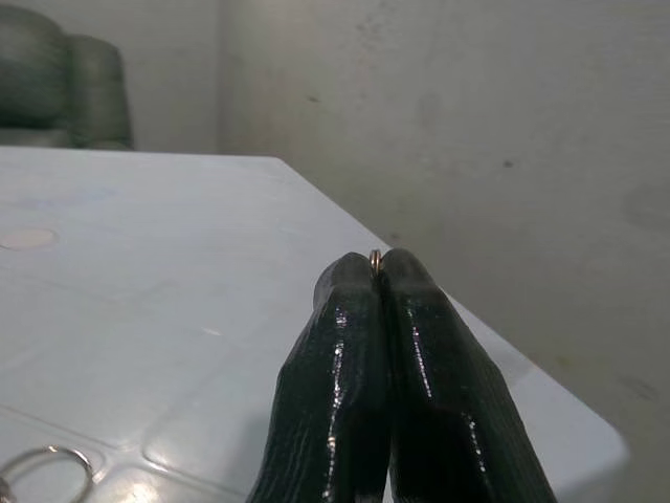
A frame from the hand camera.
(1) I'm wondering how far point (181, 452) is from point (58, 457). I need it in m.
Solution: 0.063 m
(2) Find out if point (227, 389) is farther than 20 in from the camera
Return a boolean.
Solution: false
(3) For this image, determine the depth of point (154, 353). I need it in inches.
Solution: 12.2 in
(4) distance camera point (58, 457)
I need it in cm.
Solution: 22.7 cm
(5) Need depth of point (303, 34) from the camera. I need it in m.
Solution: 0.962 m
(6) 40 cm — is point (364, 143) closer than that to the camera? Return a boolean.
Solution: false
